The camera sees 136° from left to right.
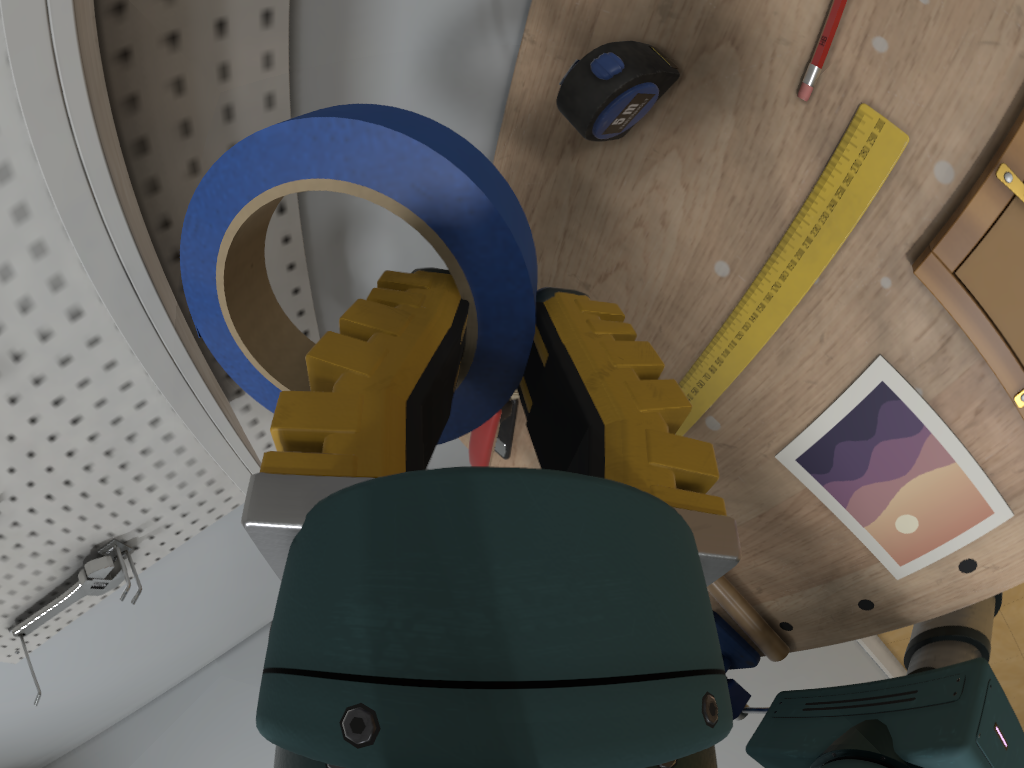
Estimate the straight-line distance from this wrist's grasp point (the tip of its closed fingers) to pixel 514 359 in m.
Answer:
0.006

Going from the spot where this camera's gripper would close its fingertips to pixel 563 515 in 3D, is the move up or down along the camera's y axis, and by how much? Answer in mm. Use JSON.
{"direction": "down", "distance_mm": 24}

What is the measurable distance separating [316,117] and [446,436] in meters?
0.10

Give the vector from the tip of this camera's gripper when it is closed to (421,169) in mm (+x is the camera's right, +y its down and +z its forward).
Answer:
(-15, -36, -34)

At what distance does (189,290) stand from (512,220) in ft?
0.34

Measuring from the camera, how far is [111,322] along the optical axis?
7.26 inches

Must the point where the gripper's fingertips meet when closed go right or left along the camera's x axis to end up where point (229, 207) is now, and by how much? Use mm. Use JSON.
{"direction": "left", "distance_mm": 69}

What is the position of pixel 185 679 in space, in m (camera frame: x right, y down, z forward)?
(-0.865, 0.783, 0.715)

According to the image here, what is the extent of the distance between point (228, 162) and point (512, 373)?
0.10 m

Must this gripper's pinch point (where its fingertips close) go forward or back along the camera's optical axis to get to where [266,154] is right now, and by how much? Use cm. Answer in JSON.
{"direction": "back", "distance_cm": 3.7}

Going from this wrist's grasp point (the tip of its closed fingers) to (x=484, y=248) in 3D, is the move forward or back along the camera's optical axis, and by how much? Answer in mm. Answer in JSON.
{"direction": "back", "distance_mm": 22}

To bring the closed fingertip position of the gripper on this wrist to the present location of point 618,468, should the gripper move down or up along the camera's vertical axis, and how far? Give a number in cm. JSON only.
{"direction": "down", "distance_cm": 2.5}

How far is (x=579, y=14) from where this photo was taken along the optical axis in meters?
0.23

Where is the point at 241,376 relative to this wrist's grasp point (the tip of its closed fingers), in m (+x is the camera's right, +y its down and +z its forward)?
(-0.090, 0.007, 0.013)

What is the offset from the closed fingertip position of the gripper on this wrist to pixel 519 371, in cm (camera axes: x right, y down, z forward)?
(0.7, 0.7, 0.3)

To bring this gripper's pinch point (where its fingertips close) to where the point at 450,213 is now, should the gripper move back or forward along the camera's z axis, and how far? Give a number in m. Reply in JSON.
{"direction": "back", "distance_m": 0.027}

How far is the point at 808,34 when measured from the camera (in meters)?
0.14

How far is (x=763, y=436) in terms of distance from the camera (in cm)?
31.0

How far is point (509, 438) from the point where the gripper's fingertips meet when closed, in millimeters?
499

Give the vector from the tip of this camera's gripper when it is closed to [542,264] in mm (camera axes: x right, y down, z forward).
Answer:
(34, -105, 285)
